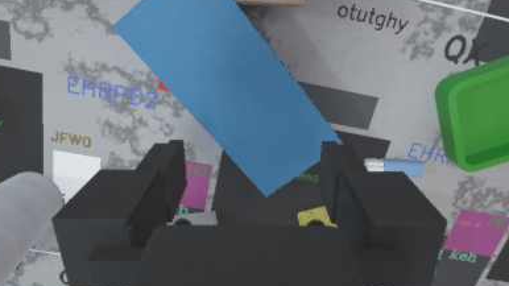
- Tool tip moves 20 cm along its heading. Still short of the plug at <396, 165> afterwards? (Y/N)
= N
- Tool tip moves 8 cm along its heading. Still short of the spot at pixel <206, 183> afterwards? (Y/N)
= Y
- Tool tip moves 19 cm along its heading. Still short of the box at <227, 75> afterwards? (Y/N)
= N
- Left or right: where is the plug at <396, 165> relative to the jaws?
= right
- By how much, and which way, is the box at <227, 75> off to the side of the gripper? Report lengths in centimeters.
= 2.0 left
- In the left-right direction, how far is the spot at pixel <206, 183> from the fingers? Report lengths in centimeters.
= 4.5 left
